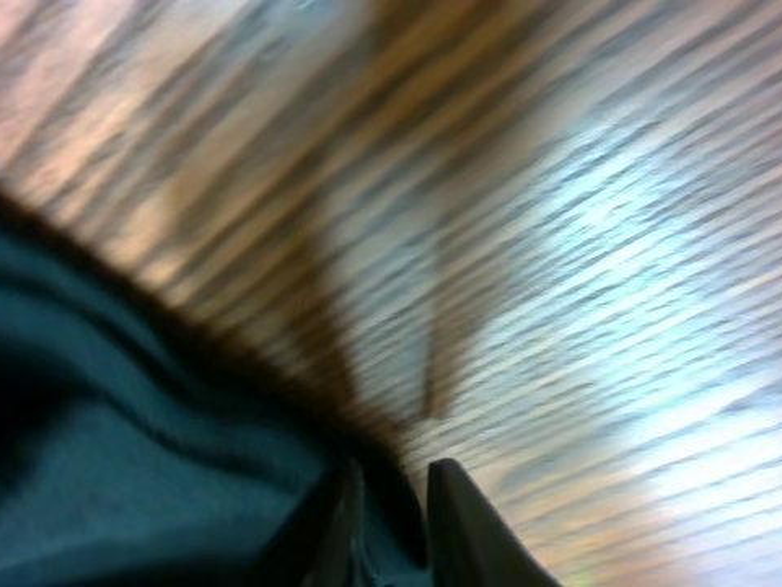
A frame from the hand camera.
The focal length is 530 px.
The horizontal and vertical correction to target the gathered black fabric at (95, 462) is 5.5 cm left and 0.1 cm up.
